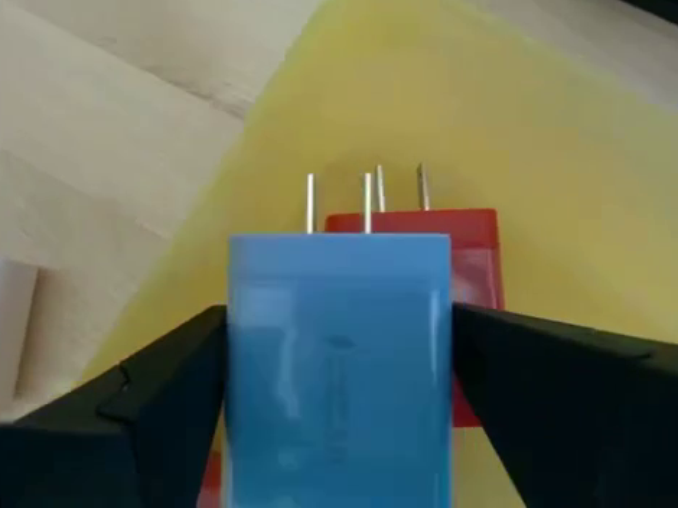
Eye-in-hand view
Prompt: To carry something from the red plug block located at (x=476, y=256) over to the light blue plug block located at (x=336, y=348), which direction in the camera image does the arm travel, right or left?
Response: Left.

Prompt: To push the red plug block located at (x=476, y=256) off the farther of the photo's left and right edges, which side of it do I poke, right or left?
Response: Right.

